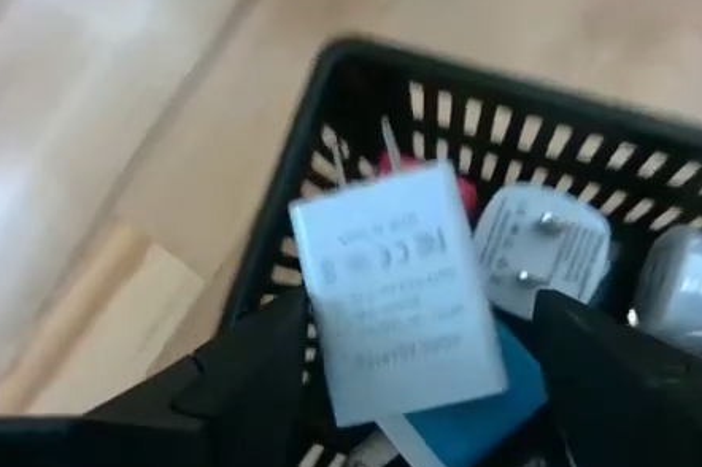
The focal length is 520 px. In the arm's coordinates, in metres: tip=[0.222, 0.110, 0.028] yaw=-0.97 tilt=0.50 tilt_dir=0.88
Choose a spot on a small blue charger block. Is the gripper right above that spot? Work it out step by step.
Small blue charger block: pixel (443, 437)
Where the gripper would land: (436, 304)
Gap right in the picture ≈ 0.003 m
Gap up in the picture ≈ -0.027 m
Picture right, in the arm's axes = (cos(yaw), sin(yaw)) = (cos(-0.97), sin(-0.97)) = (0.565, -0.825)
Picture up, in the arm's axes = (-sin(yaw), cos(yaw)) = (0.825, 0.565)
Move = gap right * picture right + gap up * picture up = 0.003 * (0.565, -0.825) + (-0.027) * (0.825, 0.565) = (-0.021, -0.018) m
Target = tip + move = (0.222, 0.110) + (-0.021, -0.018) = (0.201, 0.092) m
Distance to move = sqrt((-0.021)^2 + (-0.018)^2) = 0.028 m
Lined up (within 0.02 m)? 0.028 >= 0.02, so no
